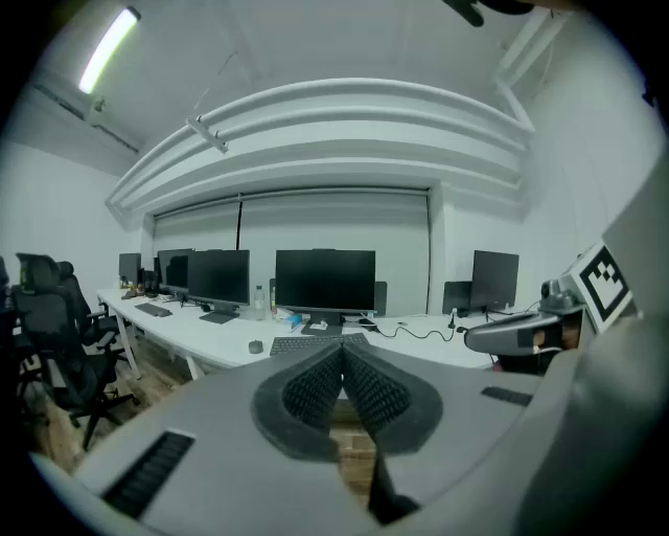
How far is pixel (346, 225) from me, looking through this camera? ~4.2 ft.
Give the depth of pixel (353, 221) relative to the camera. ~4.2 ft.
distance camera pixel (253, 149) ~3.3 ft.
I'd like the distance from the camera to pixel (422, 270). ~4.1 ft.
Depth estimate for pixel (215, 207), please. ~4.5 ft.
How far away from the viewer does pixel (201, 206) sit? ~4.5 ft.
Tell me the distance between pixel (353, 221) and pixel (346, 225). ~0.2 ft.
